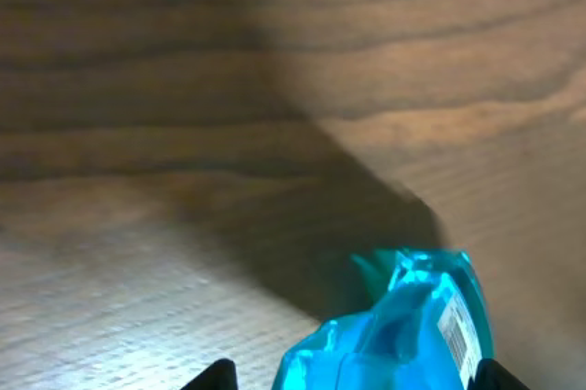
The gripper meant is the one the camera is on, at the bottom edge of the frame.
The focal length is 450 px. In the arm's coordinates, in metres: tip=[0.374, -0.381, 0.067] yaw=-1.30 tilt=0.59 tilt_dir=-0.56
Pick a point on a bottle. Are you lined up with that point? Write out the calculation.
Bottle: pixel (378, 379)
Where the gripper would land: (341, 384)
Error right in the picture ≈ -0.002 m
Error up in the picture ≈ 0.009 m
Picture right, in the arm's axes = (cos(yaw), sin(yaw)) = (cos(-1.30), sin(-1.30)) = (0.267, -0.964)
Picture up, in the arm's axes = (-sin(yaw), cos(yaw)) = (0.964, 0.267)
Move = error right · picture right + error up · picture up = -0.002 · (0.267, -0.964) + 0.009 · (0.964, 0.267) = (0.008, 0.004) m
New position = tip + move = (0.374, -0.381) + (0.008, 0.004) = (0.382, -0.377) m
Distance to move = √(0.008² + 0.004²) = 0.009 m
Lined up (within 0.02 m)? 0.009 < 0.02, so yes
